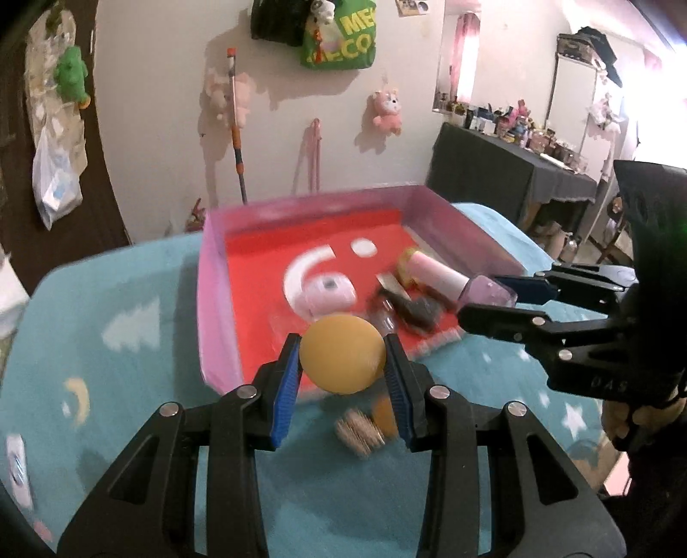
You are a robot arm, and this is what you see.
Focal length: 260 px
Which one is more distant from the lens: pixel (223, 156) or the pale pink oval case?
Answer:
Pixel (223, 156)
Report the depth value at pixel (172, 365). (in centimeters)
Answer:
Approx. 20.8 cm
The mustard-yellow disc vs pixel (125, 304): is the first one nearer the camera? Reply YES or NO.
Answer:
YES
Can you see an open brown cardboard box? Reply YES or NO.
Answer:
NO
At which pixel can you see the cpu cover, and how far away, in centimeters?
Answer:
Not in frame
